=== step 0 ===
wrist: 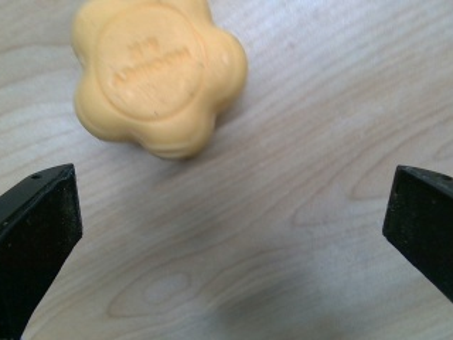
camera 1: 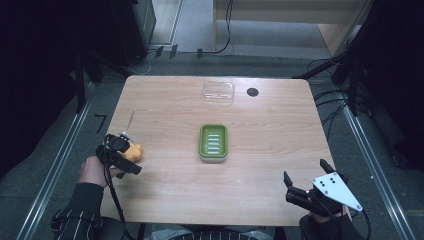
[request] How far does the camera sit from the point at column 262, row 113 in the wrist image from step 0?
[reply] 5.4 inches
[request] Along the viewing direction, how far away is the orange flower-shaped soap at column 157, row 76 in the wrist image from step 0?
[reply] 4.0 inches
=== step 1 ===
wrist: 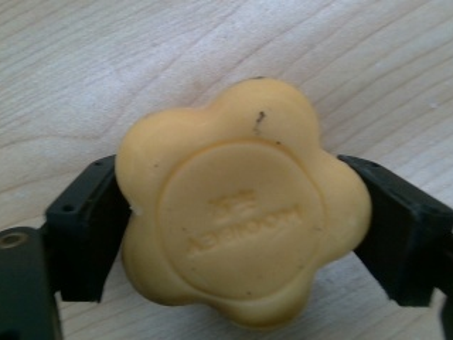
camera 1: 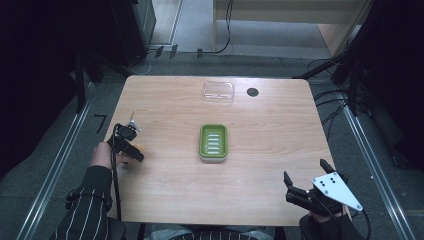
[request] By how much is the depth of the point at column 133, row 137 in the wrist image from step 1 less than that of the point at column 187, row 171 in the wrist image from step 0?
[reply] 3.0 inches
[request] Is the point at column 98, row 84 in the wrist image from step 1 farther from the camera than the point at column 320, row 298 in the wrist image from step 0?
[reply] nope
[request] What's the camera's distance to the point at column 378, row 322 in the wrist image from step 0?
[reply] 5.8 inches
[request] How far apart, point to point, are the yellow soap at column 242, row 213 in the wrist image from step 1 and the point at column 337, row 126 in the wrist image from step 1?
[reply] 2.3 inches
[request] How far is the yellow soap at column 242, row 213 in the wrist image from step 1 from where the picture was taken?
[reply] 2.5 inches
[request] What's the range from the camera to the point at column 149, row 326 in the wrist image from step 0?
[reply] 5.7 inches
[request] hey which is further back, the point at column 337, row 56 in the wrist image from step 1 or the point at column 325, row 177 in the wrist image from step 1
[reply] the point at column 337, row 56 in the wrist image from step 1
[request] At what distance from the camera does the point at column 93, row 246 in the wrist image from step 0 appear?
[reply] 5.6 inches
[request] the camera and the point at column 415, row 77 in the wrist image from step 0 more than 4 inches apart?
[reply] yep
